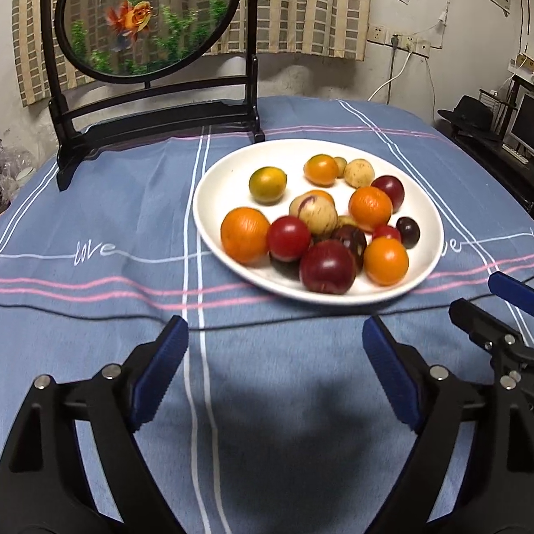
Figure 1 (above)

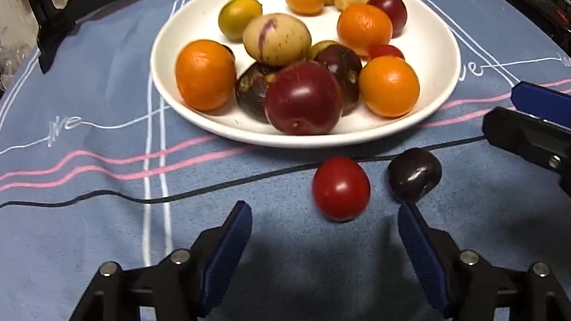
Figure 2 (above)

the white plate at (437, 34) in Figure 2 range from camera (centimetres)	21.7
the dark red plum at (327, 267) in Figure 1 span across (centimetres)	3.8
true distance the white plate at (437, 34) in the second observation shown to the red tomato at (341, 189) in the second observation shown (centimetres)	17.8
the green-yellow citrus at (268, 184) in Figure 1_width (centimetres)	3.8
